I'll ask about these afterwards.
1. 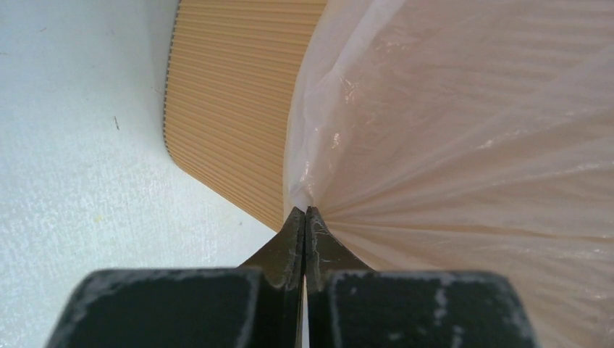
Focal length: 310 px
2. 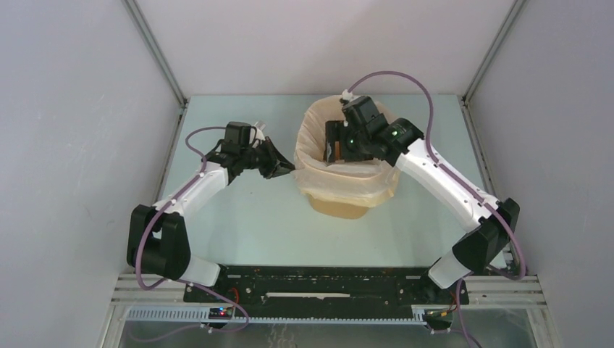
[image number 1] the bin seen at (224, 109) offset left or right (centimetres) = left: 5.3
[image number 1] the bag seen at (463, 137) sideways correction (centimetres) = right: 8.6
